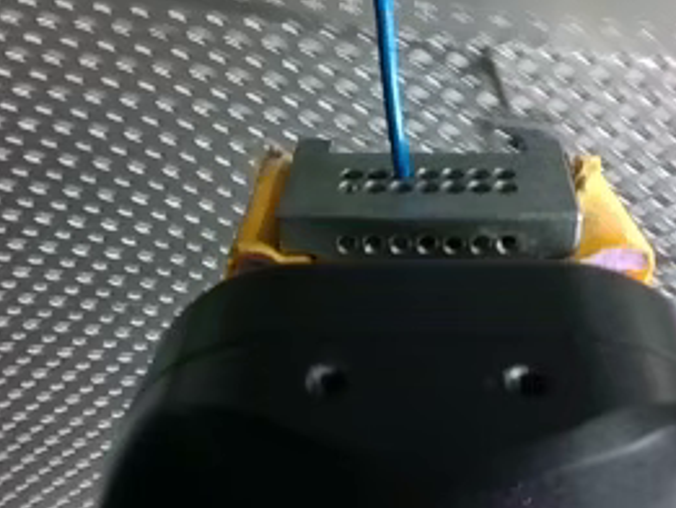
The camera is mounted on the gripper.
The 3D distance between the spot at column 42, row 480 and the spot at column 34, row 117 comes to 29.2 cm.
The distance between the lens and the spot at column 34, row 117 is 46.1 cm.
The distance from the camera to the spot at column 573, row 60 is 41.6 cm.
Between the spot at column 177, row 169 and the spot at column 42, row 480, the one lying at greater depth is the spot at column 42, row 480.
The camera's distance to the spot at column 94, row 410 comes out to 57.0 cm.
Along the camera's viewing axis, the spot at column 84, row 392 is 56.3 cm out.
